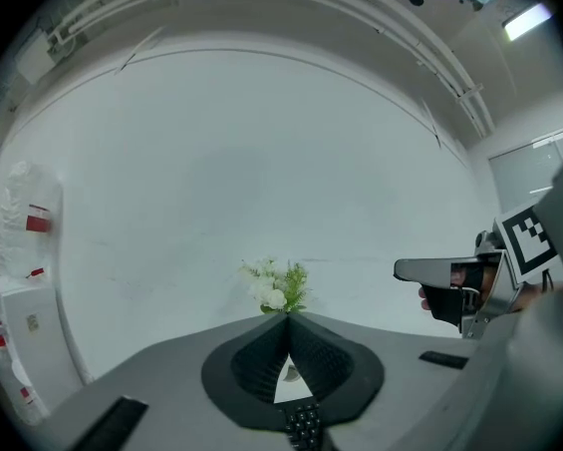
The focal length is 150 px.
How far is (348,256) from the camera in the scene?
1.780 feet

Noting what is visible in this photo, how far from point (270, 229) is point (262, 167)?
231 millimetres

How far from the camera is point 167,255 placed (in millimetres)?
428

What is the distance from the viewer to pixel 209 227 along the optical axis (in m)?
0.47

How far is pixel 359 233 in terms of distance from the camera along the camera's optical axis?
22.35 inches

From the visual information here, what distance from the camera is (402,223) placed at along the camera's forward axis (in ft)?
2.07

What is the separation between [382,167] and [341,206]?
14.35 inches

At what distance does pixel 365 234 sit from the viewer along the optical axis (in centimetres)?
57.3

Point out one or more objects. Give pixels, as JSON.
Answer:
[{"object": "flowers", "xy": [276, 286]}]

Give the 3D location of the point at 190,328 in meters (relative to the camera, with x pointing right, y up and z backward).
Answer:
(-0.311, -0.340, -0.403)

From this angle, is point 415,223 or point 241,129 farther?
point 415,223

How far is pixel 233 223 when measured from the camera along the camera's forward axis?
0.48 metres

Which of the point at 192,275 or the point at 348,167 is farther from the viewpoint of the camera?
the point at 348,167

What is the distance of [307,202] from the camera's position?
543 millimetres

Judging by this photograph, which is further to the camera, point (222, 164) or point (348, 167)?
point (348, 167)

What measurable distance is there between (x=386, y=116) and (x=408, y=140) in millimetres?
226

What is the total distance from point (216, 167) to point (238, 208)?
17.1 centimetres

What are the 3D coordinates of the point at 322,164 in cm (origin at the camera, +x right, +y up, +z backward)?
(16.4, 25.2, -58.0)
